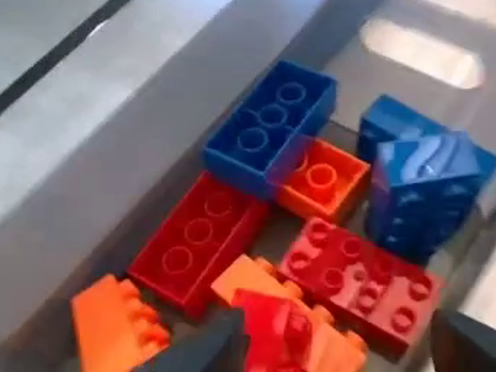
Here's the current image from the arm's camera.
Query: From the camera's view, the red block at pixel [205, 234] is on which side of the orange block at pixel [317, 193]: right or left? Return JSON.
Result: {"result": "left"}
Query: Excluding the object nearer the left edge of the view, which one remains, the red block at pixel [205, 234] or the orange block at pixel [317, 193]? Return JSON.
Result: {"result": "the orange block"}
